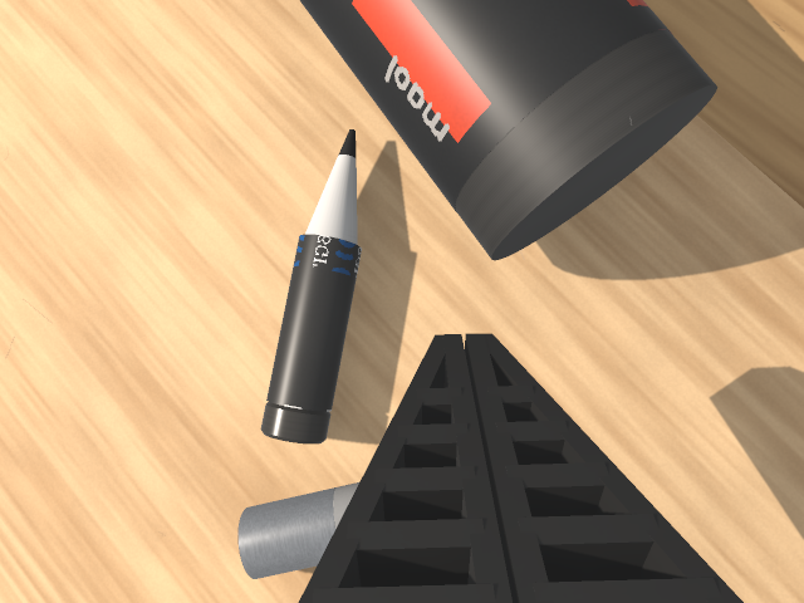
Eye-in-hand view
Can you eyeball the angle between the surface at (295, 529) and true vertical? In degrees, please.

Roughly 74°.

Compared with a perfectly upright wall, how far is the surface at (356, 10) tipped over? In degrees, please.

Roughly 35°.

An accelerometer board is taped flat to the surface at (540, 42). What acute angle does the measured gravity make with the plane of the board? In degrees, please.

Roughly 85°.

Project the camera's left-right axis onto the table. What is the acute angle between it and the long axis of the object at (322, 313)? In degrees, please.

Roughly 80°.

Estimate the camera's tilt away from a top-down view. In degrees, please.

Roughly 9°.

